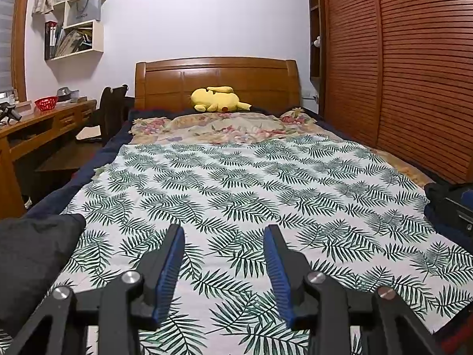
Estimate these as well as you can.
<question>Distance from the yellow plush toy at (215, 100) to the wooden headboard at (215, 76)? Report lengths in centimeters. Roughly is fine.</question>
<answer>About 32 cm.</answer>
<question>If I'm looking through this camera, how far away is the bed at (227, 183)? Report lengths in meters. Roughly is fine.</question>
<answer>0.85 m.</answer>
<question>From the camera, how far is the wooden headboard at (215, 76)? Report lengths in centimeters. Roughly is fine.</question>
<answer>Roughly 203 cm from the viewpoint.</answer>
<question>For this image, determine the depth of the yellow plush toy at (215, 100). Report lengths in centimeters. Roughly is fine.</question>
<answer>Roughly 187 cm.</answer>
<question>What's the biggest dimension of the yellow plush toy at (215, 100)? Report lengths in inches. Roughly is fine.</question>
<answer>I'd guess 16 in.</answer>
